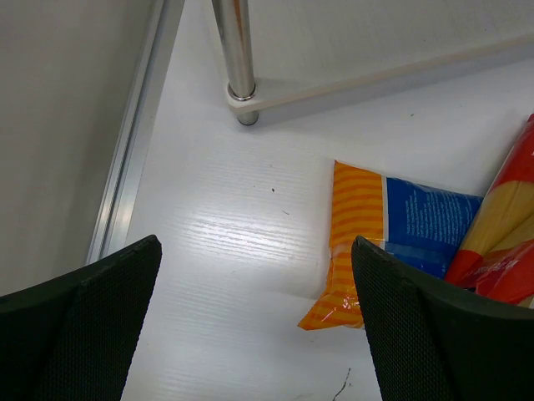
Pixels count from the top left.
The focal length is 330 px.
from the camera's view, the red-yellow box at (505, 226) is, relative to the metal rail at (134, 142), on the right.
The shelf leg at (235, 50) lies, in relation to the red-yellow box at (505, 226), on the left side of it in the image.
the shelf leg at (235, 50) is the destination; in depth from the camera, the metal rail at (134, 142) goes closer
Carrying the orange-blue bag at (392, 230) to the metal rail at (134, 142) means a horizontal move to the left in the frame.
